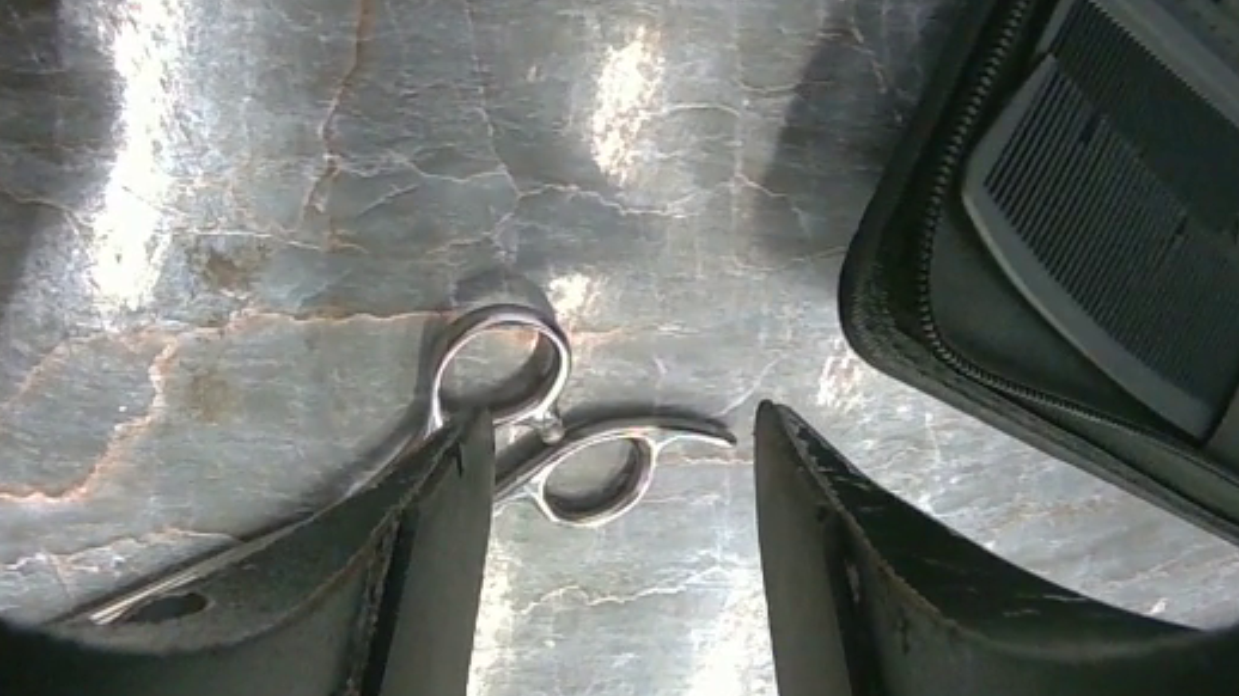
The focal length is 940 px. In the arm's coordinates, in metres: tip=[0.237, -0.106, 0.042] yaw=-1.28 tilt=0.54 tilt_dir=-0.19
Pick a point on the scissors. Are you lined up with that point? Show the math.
Scissors: pixel (527, 472)
Spot straight below the gripper: (576, 343)
Error right in the image ≈ -0.011 m
Error up in the image ≈ -0.028 m
Image right, in the arm's axes = (cos(yaw), sin(yaw)) = (cos(-1.28), sin(-1.28)) = (0.287, -0.958)
Image up, in the arm's axes = (-sin(yaw), cos(yaw)) = (0.958, 0.287)
Move = error right × image right + error up × image up = -0.011 × (0.287, -0.958) + (-0.028) × (0.958, 0.287) = (-0.030, 0.003) m
Goal = tip + move = (0.237, -0.106) + (-0.030, 0.003) = (0.207, -0.103) m
Distance to move = √((-0.030)² + 0.003²) = 0.030 m
Lined up (within 0.02 m)? 0.030 ≥ 0.02, so no
